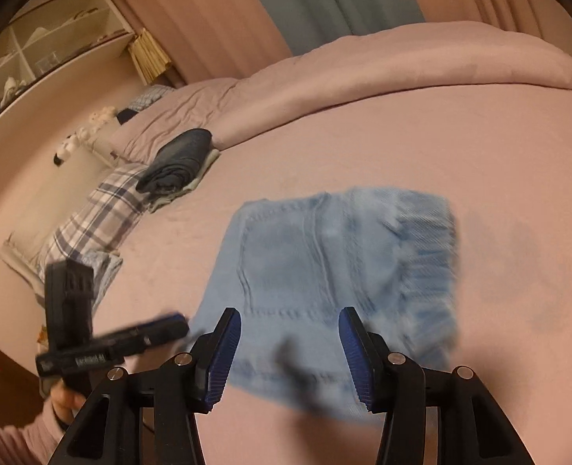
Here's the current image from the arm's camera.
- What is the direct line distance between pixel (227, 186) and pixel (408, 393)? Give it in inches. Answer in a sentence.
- That's roughly 17.8 inches.
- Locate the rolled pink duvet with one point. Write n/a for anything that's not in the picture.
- (371, 71)
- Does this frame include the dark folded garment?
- Yes
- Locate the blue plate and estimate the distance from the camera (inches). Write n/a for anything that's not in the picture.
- n/a
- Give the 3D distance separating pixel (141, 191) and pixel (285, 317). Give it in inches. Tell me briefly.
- Somewhere around 24.5 inches.
